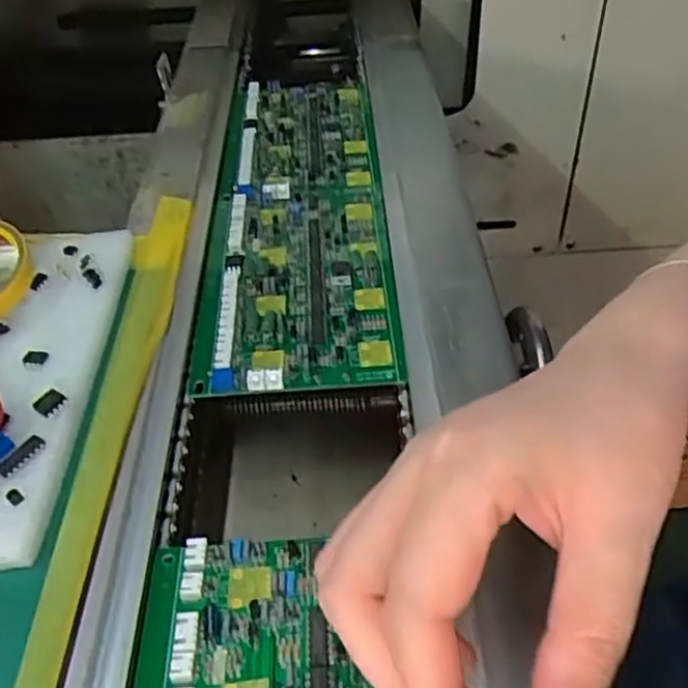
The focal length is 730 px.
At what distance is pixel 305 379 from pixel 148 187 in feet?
0.58

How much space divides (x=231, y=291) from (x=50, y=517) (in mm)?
147

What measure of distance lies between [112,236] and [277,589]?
0.20 m

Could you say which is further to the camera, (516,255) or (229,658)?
(516,255)

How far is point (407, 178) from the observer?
1.631ft

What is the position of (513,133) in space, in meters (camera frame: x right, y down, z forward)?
(0.152, -0.189, 0.653)

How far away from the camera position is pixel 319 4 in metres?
0.91

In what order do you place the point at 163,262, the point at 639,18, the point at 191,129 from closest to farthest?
the point at 163,262 → the point at 191,129 → the point at 639,18

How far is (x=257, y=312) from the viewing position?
35.7 cm

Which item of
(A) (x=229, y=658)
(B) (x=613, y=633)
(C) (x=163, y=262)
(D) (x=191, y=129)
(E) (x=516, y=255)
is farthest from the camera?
(E) (x=516, y=255)

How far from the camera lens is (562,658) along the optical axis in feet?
0.54

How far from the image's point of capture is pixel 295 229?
1.329 ft

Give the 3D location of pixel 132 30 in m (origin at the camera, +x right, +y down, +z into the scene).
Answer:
(-0.240, -0.355, 0.824)

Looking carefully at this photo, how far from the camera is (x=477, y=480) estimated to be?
0.557 ft

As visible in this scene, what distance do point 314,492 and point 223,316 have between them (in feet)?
0.39

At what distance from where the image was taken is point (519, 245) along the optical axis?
73.5cm

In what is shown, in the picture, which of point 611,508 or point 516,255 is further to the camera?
point 516,255

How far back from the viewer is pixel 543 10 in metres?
0.56

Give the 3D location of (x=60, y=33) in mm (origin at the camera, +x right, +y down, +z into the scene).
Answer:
(-329, -360, 845)

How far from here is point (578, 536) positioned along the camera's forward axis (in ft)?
0.58

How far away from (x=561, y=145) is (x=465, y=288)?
0.39 metres

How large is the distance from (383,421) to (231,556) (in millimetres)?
173

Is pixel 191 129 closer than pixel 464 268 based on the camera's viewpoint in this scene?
No
